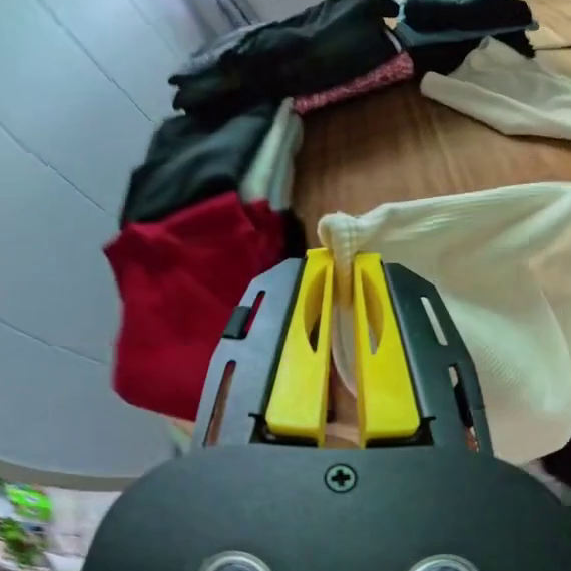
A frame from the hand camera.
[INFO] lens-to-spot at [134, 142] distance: 105.4 cm
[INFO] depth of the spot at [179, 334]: 33.4 cm
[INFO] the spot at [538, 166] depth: 26.9 cm
